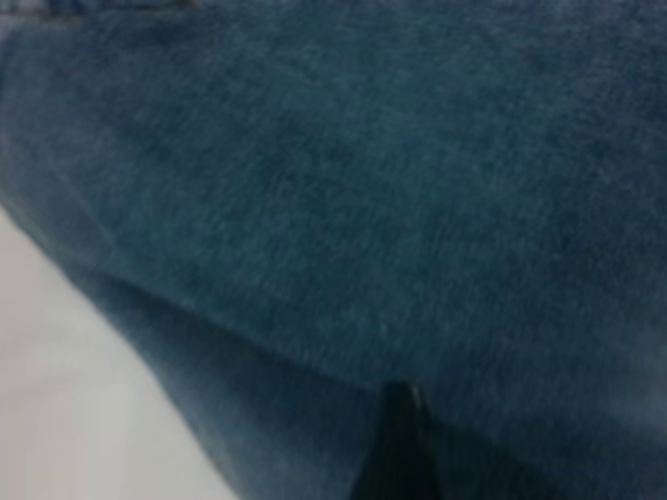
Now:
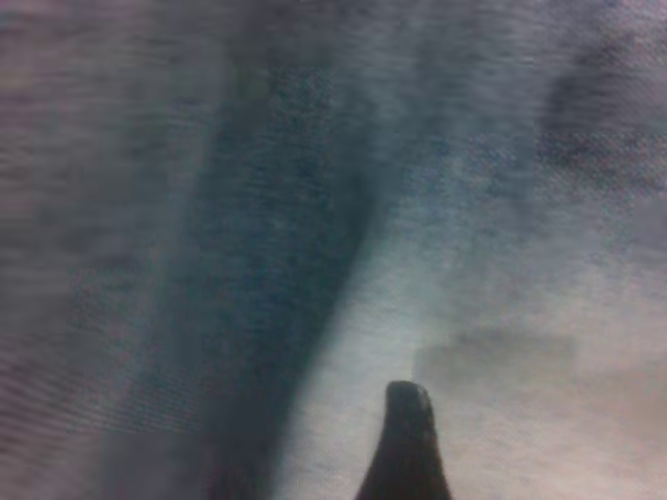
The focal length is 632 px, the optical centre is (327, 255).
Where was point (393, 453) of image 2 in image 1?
on the gripper
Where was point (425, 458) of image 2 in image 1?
on the gripper
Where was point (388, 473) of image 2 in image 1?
on the gripper
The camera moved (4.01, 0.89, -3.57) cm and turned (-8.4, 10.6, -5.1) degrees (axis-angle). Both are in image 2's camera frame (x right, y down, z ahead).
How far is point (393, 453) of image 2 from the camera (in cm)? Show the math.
In image 1: it moves with the camera, so can't triangulate
Depth by eye ~ 9.7 cm
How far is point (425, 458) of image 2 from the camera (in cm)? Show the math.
In image 1: it moves with the camera, so can't triangulate
Depth by eye ~ 9.5 cm
